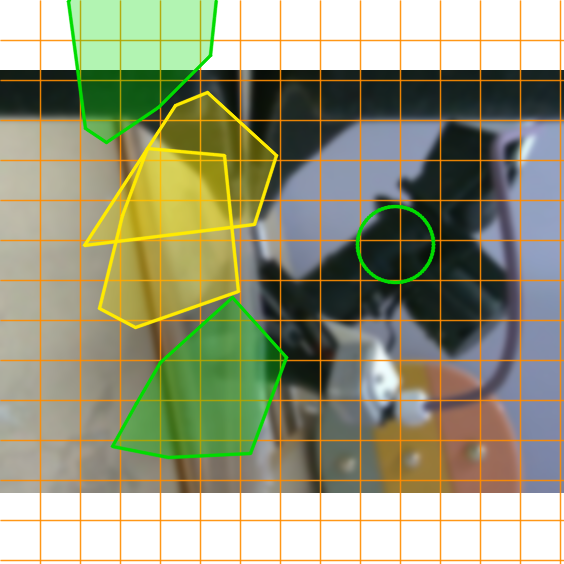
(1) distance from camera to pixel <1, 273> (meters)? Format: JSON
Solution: {"value_m": 0.268}
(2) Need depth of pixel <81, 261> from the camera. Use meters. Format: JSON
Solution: {"value_m": 0.335}
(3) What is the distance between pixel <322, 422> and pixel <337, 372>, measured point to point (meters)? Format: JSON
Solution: {"value_m": 0.376}
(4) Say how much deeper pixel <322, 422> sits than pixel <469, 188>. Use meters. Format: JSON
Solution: {"value_m": 0.310}
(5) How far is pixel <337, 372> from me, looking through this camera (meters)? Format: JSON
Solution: {"value_m": 0.336}
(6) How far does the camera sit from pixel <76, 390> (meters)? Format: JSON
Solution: {"value_m": 0.304}
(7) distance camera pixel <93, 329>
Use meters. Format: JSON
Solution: {"value_m": 0.331}
